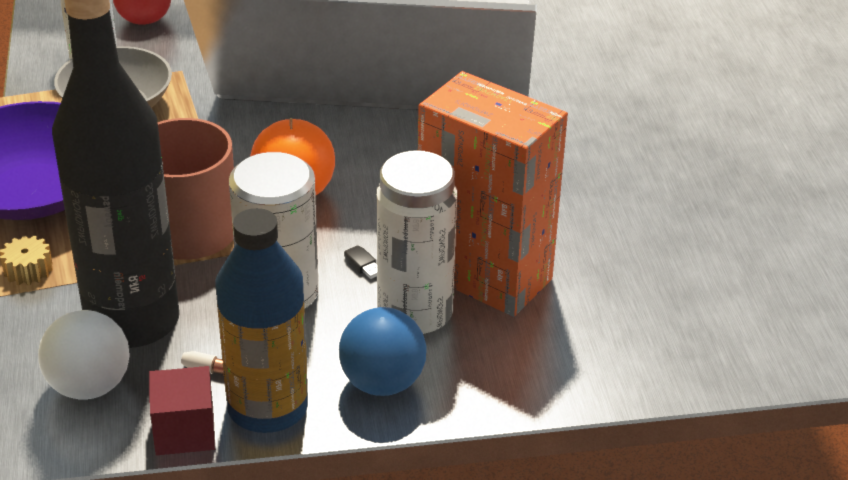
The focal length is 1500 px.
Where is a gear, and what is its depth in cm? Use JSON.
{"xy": [26, 260], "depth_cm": 122.7}
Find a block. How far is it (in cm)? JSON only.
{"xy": [182, 410], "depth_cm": 106.7}
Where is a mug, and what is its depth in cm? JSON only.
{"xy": [198, 191], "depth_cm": 122.2}
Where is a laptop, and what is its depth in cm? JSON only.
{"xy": [360, 48], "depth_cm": 134.1}
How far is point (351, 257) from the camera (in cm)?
125.6
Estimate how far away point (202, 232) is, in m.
1.25
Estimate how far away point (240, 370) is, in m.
1.07
